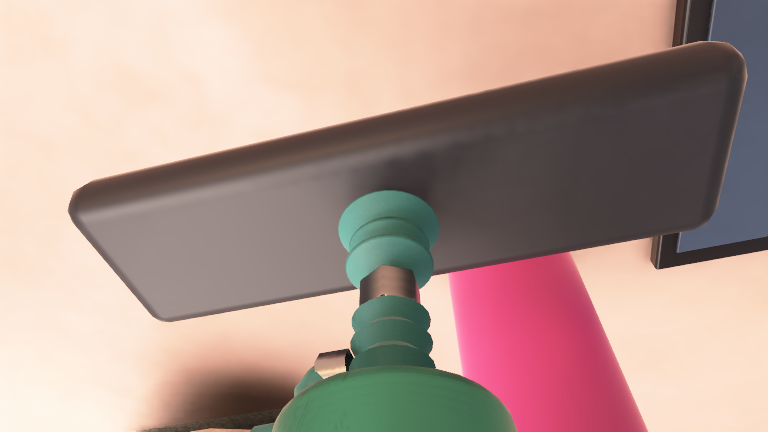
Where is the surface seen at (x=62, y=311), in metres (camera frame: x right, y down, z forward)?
(-0.221, 0.066, 0.341)

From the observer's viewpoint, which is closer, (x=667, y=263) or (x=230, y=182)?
(x=230, y=182)

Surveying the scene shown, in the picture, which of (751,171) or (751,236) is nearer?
(751,171)

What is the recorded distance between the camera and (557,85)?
10.4 cm

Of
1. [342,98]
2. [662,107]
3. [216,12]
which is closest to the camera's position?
[662,107]

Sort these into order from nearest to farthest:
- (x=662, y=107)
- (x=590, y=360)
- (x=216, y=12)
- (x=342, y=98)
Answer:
(x=662, y=107) → (x=590, y=360) → (x=216, y=12) → (x=342, y=98)

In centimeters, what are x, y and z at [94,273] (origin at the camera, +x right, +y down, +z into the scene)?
(-18.6, 3.7, 31.7)

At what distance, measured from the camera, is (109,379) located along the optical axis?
0.393m

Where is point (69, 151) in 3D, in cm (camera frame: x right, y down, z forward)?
(-16.5, -3.4, 26.0)

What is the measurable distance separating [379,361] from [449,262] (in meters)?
0.049

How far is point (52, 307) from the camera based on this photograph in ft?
1.108

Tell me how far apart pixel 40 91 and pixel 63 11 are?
0.045 meters

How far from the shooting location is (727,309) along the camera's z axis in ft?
1.133

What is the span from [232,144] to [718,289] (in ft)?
1.063

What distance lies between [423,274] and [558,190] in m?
0.037

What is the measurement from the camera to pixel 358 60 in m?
0.230

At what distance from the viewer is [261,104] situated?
0.244 meters

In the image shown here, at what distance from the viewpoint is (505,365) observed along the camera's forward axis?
0.193 m

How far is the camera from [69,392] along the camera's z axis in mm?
404

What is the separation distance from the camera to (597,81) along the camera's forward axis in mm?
102

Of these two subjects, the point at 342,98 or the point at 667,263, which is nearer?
the point at 342,98

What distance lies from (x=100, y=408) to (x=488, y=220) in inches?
17.02
